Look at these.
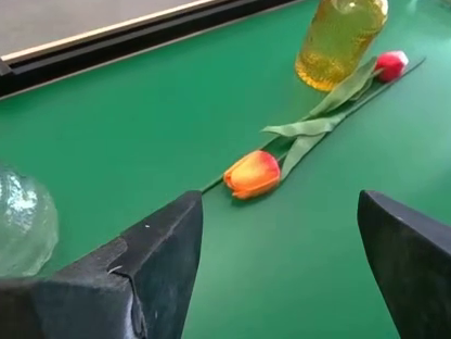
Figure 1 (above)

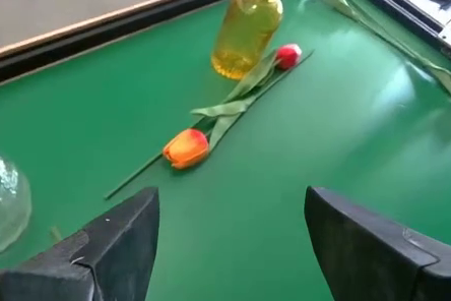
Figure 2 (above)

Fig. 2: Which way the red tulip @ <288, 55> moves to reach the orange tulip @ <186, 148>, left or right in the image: left.
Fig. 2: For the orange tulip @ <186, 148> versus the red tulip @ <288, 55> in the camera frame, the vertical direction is down.
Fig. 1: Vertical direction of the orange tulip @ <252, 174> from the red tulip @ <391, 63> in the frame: down
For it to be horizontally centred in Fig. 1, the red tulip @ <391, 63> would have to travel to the left.
